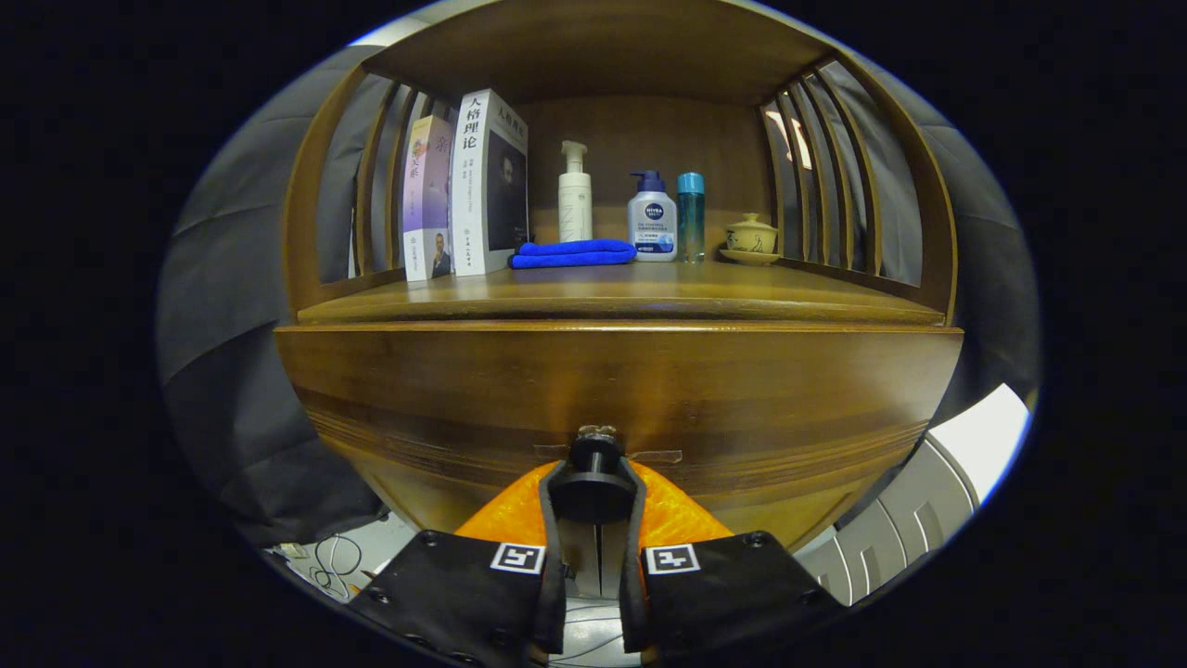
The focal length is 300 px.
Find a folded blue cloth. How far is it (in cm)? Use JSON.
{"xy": [573, 253], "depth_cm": 30.5}
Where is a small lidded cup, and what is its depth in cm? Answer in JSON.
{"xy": [750, 237], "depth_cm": 33.3}
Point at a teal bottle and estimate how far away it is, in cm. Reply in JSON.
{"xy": [691, 214], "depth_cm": 33.8}
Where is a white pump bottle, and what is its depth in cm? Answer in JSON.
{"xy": [576, 196], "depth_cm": 33.1}
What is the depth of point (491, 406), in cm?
14.3
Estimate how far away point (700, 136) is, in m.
0.361
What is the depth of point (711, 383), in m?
0.129
